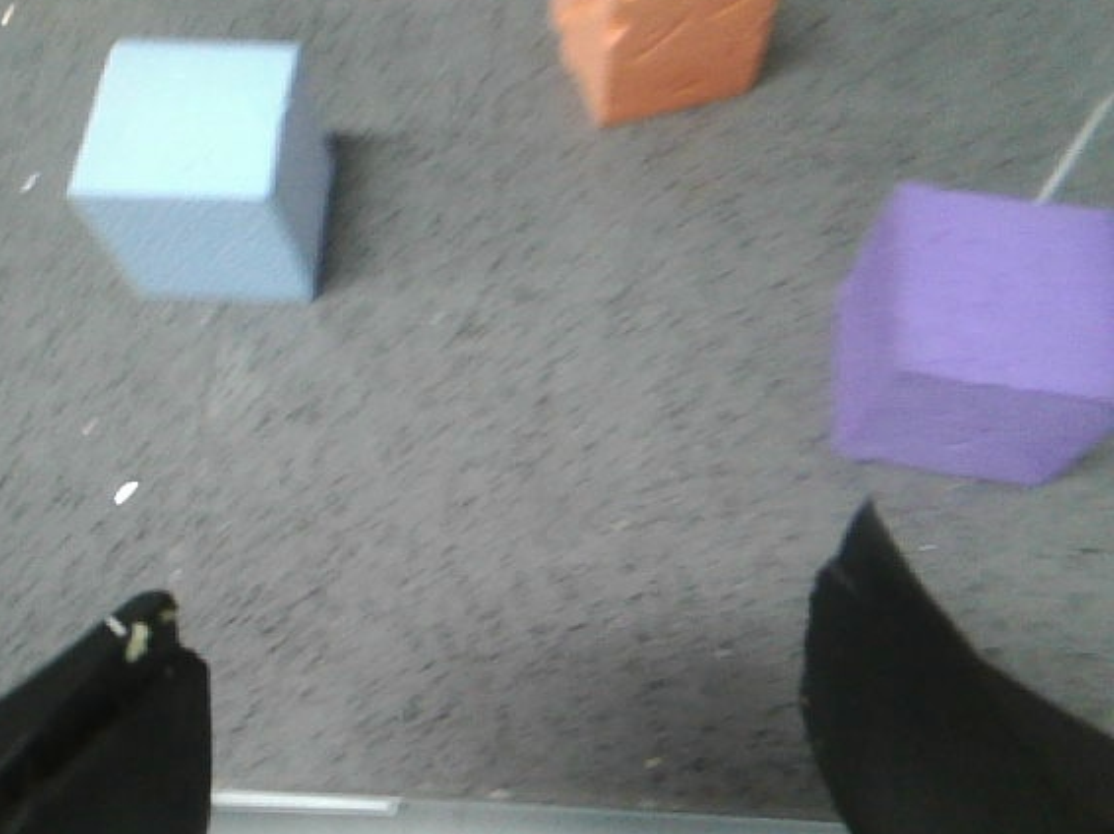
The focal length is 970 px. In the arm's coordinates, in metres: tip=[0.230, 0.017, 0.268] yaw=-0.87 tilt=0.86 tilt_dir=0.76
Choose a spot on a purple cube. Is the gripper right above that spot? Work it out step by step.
Purple cube: at (977, 301)
Spot straight below the gripper: (544, 799)
Offset right in the image: about 0.117 m
Offset up in the image: about 0.111 m
Image right, in the arm's axes = (cos(yaw), sin(yaw)) = (cos(-0.87), sin(-0.87)) = (0.645, -0.764)
Image up, in the arm's axes = (-sin(yaw), cos(yaw)) = (0.764, 0.645)
Move = offset right * image right + offset up * image up = 0.117 * (0.645, -0.764) + 0.111 * (0.764, 0.645) = (0.160, -0.018) m
Goal = tip + move = (0.230, 0.017) + (0.160, -0.018) = (0.390, -0.001) m
Distance to move = sqrt(0.160^2 + (-0.018)^2) = 0.161 m
Lined up (within 0.02 m)? 0.161 >= 0.02, so no
